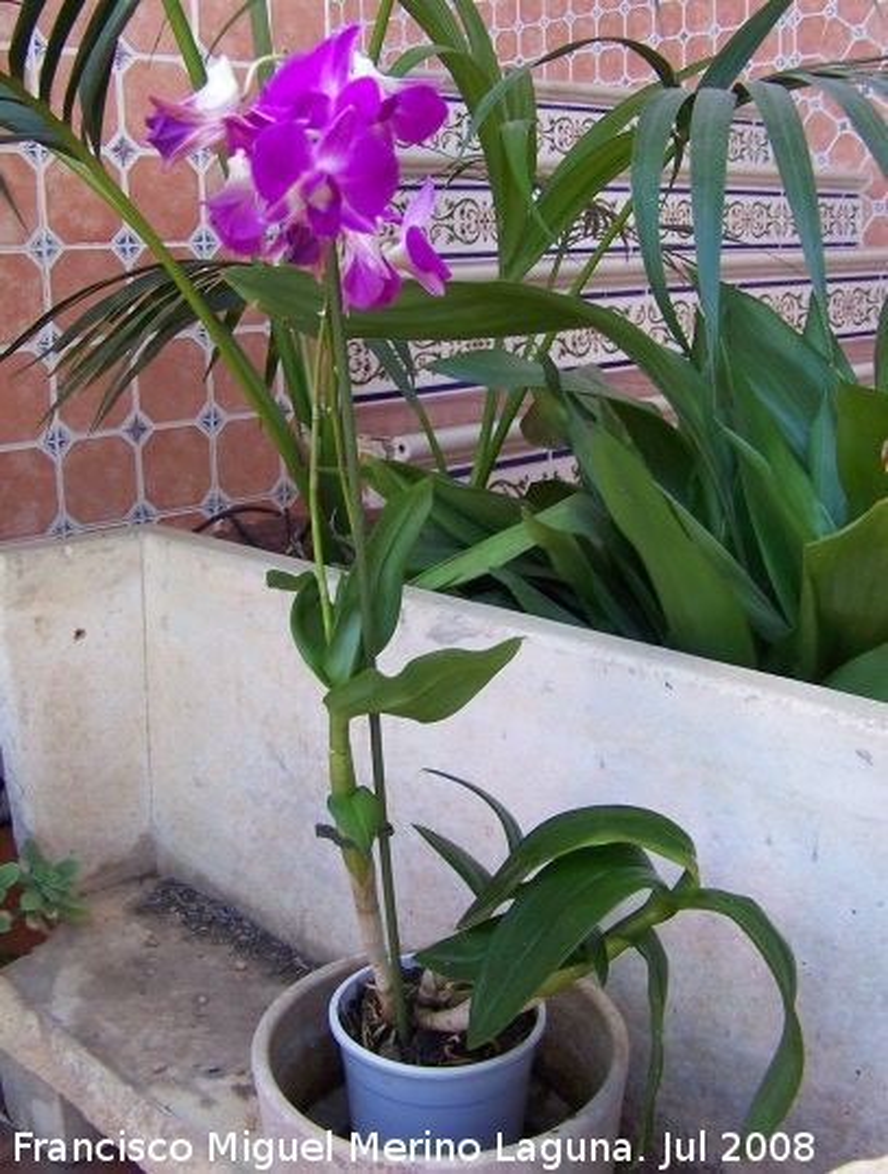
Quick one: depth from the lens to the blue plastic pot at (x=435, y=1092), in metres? 1.255 m
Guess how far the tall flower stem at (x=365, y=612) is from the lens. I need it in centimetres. 119.4 cm
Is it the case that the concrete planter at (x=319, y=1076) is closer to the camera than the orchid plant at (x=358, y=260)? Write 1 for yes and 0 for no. 0
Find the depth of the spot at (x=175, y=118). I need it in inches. 43.6 in
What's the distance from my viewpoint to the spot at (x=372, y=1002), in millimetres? 1335 mm
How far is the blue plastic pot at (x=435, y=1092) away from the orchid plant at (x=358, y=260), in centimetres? 49.8 cm
